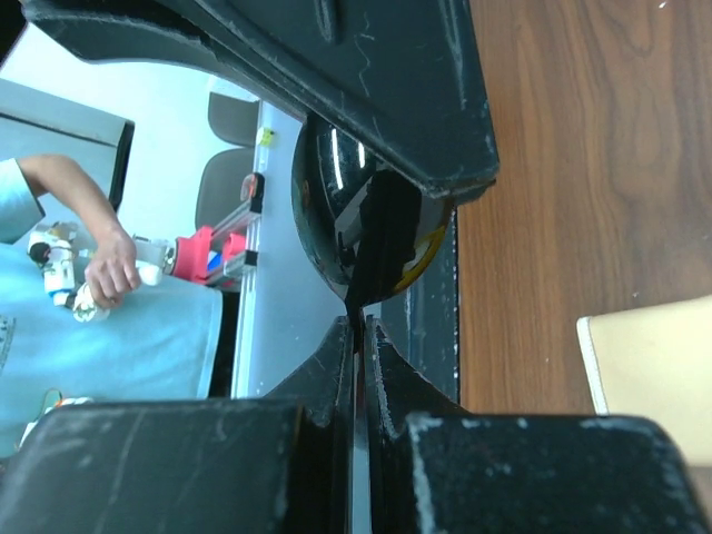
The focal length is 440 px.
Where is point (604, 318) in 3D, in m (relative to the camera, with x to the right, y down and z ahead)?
(0.153, 0.029, 0.277)

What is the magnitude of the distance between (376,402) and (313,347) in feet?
1.804

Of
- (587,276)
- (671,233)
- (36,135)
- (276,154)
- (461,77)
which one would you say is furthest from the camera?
(36,135)

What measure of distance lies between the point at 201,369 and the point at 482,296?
70.8 centimetres

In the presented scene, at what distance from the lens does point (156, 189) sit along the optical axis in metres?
2.320

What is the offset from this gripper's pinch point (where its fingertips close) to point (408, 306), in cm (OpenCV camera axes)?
(4.8, 1.6, 31.4)

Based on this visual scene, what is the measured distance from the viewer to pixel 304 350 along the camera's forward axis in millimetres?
635

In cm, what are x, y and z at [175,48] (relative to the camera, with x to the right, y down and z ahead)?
(-5.2, -6.2, 11.9)

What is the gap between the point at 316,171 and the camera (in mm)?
112

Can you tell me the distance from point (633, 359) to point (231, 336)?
0.846 meters

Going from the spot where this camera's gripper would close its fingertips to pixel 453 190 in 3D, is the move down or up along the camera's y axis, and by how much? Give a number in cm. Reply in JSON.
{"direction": "up", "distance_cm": 3.3}

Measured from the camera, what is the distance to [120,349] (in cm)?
80.0

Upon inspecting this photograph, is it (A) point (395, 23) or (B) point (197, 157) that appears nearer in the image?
(A) point (395, 23)

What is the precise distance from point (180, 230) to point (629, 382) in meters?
2.430

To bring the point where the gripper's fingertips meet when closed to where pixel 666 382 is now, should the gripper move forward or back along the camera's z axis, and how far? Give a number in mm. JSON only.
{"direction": "forward", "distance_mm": 94}

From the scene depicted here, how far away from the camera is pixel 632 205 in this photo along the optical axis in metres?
0.296

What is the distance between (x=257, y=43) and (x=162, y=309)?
88.0 cm

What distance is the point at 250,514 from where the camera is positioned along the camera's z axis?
0.029 metres

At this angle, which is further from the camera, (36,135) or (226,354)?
(36,135)

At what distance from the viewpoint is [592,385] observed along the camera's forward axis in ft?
0.896

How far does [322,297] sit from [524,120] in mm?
353

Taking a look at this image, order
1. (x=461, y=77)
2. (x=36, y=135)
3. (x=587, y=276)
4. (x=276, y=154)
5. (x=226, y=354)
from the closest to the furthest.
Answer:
(x=461, y=77) < (x=587, y=276) < (x=276, y=154) < (x=226, y=354) < (x=36, y=135)

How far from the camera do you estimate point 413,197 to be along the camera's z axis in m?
0.107

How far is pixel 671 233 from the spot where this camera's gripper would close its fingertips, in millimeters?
236

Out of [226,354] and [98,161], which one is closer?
[226,354]

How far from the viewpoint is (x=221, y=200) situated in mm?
1267

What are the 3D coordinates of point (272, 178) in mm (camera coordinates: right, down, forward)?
(-186, -191, 876)
